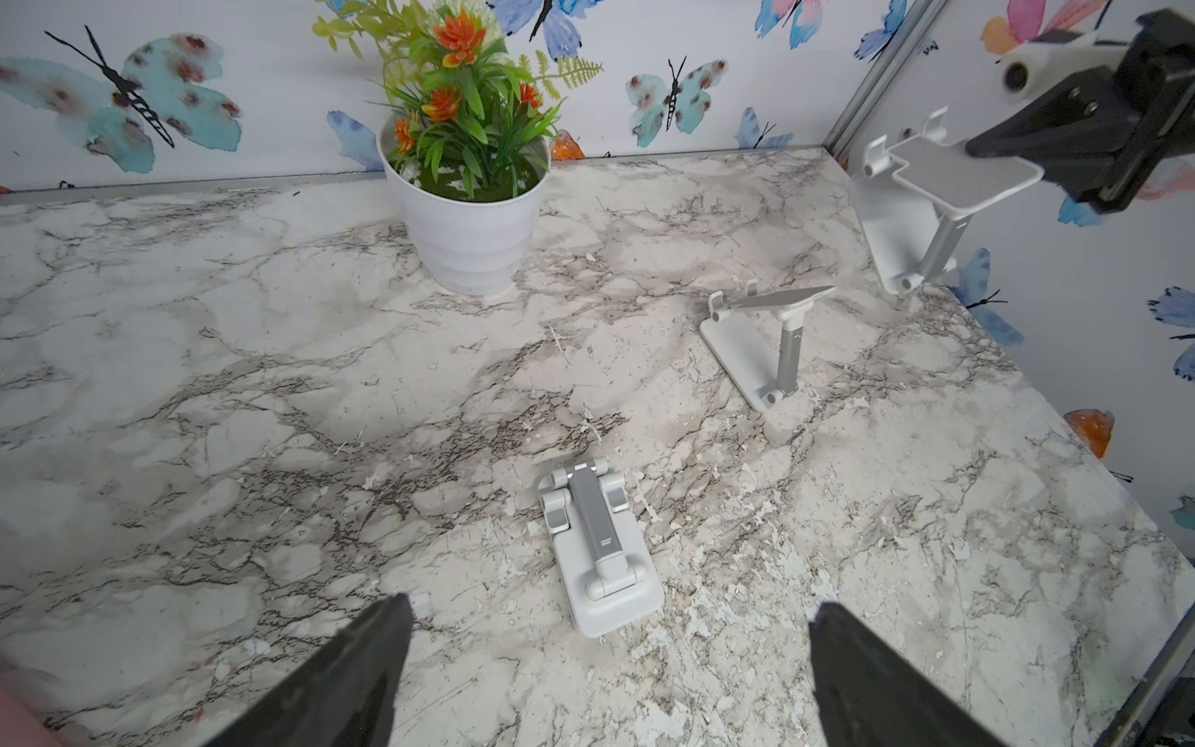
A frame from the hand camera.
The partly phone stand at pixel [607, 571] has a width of 2.6 in.
